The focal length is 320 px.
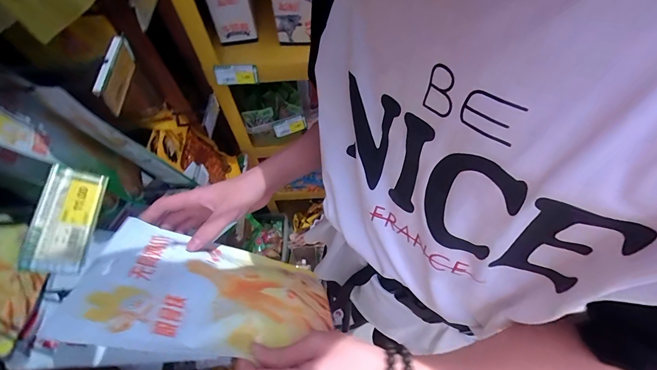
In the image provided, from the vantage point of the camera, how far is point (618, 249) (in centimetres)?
19.8

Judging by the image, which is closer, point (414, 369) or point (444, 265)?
point (414, 369)

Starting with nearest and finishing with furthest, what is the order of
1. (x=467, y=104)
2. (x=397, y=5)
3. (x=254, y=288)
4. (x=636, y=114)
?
(x=636, y=114), (x=467, y=104), (x=397, y=5), (x=254, y=288)

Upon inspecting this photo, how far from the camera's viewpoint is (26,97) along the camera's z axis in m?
0.43

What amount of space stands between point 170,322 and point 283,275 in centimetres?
14.2

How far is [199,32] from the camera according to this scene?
59.4cm

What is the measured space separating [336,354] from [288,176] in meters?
0.24

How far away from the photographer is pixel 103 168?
1.609 ft

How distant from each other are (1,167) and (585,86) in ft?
1.99

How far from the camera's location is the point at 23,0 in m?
0.34

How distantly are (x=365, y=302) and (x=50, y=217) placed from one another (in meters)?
0.39

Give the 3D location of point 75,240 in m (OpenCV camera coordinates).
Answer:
(-0.217, 0.048, 0.275)

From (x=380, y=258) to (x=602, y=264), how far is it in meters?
0.21

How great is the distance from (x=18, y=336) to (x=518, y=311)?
65.0cm

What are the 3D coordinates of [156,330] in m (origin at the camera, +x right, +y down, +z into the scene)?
(-0.136, 0.115, 0.253)

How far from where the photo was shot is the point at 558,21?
5.96 inches

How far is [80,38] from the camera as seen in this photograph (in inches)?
18.71

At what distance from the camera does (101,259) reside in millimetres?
299

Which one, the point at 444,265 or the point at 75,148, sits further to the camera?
the point at 75,148

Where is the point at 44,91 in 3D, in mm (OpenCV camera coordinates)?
(-331, -109, 375)

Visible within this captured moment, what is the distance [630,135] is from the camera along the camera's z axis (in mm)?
153

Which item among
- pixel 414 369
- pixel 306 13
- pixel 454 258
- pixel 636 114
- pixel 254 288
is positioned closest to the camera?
pixel 636 114

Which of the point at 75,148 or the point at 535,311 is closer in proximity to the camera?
the point at 535,311
